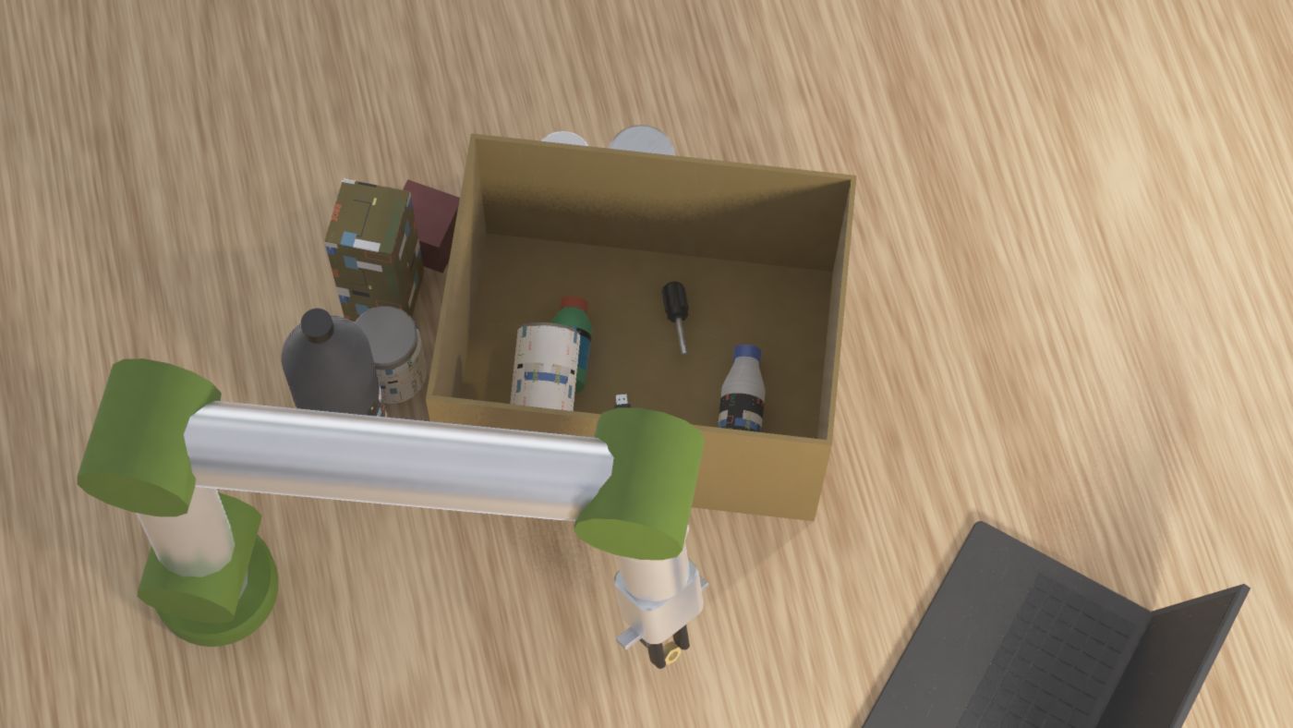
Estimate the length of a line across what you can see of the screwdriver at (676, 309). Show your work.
Physical span ~ 8.3 cm
Opposite edges: (672, 281), (684, 354)
Apparent span = sqrt((684 - 672)**2 + (354 - 281)**2) = 74 px
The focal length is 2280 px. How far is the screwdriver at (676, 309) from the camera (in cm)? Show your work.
Distance from the camera = focal length * physical span / apparent span = 2280 * 8.3 / 74 = 255.7 cm
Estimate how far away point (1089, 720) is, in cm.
233.1
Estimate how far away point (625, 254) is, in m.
2.546
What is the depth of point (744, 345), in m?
2.462
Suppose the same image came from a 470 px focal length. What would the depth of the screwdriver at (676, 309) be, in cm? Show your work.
Distance from the camera = focal length * physical span / apparent span = 470 * 8.3 / 74 = 52.7 cm
